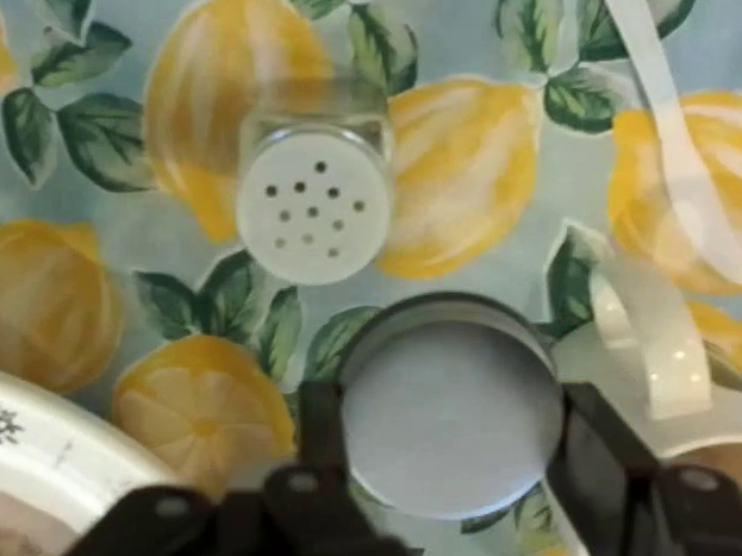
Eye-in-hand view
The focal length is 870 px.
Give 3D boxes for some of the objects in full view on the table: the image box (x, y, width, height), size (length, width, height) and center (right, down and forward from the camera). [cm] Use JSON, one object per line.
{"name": "salt shaker", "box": [236, 80, 158, 205], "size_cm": [4.1, 4.0, 10.5], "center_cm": [-1.6, -3.6, 26.9]}

